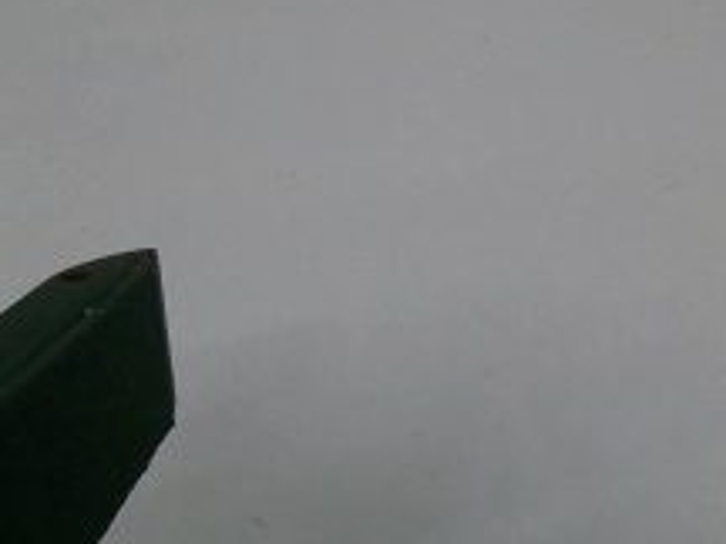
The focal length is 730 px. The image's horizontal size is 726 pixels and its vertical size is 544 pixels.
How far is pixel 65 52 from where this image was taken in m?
0.207

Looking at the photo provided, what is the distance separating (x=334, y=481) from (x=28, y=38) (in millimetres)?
151

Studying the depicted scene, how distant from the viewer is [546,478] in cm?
14.5

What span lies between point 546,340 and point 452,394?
0.027 m

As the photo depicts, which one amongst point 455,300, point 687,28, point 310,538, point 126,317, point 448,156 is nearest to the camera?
point 126,317

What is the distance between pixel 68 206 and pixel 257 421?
71mm

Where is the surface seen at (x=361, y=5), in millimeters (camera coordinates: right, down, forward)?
(0, -85, 232)

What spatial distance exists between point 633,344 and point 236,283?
9.3cm

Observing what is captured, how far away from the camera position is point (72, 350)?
0.251 feet

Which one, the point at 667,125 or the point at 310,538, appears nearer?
the point at 310,538

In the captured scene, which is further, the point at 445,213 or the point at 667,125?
the point at 667,125

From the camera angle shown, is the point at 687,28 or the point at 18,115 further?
the point at 687,28

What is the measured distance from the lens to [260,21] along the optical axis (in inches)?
8.68

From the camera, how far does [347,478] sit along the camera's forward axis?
142 mm

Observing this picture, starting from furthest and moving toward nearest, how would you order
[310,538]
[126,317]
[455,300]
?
[455,300], [310,538], [126,317]

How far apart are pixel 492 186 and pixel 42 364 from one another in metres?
0.139

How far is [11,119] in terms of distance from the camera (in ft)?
0.625

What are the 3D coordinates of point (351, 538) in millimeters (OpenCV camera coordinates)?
(-2, 50, 135)

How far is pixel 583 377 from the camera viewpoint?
0.159 meters

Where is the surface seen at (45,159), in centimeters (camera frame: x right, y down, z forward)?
(-7.6, -2.7, 18.4)

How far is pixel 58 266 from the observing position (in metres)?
0.167

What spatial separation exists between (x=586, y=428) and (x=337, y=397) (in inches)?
2.11

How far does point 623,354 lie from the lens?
0.164 meters
